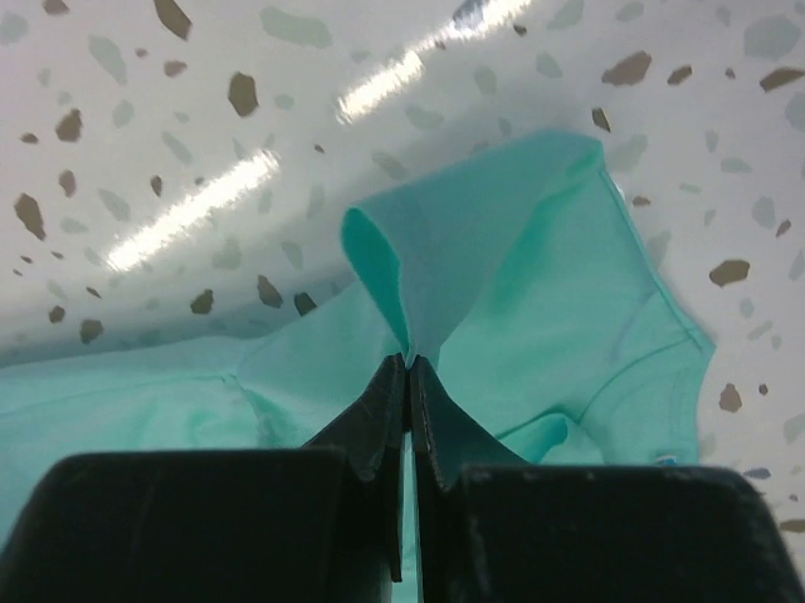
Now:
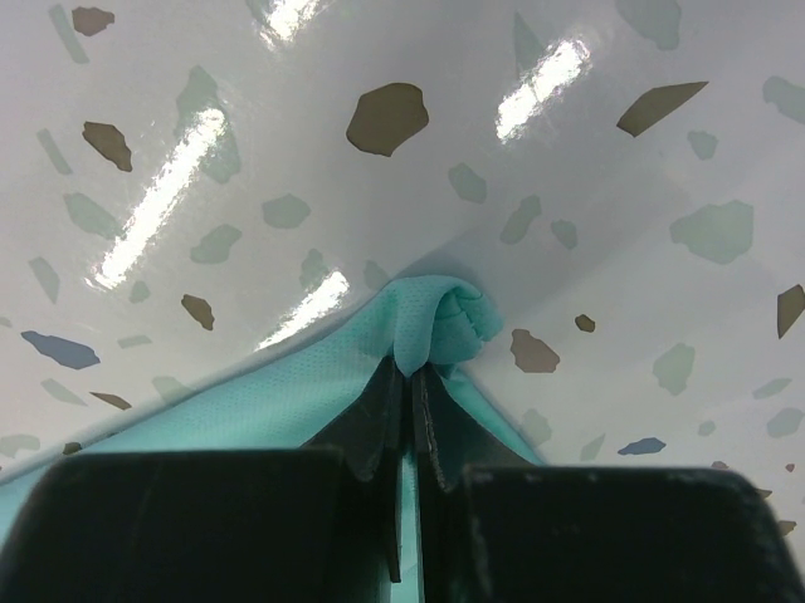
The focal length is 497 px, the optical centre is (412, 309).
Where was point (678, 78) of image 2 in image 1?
out of view
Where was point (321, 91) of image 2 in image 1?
[710, 254]
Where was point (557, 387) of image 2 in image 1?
[731, 422]
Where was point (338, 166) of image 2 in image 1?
[697, 284]
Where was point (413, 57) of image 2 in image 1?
[753, 253]
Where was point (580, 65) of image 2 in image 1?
out of view
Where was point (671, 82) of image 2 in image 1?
out of view
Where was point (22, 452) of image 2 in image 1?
hidden
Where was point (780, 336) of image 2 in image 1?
out of view
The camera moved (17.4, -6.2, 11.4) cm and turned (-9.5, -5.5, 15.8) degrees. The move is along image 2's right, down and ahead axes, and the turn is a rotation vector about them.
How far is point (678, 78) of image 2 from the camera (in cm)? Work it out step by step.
Match in image 1: out of view, so can't triangulate
Depth by eye: about 10.4 cm
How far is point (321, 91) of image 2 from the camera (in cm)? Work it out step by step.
Match in image 1: (710, 254)
Lens distortion: small
Corrected for the turn = (710, 254) rotated by (9.5, 5.5, -15.8) degrees = (753, 66)
Parallax in x = 753 - 321 = 432 px
Pixels from centre = 753 - 412 = 341 px
Depth = (focal length * move right - pixels from centre * move ahead) / parallax = (497 * 17.4 - 341 * 11.4) / 432 = (8647.8 - 3887.4) / 432 = 4760.4 / 432 = 11.0 cm
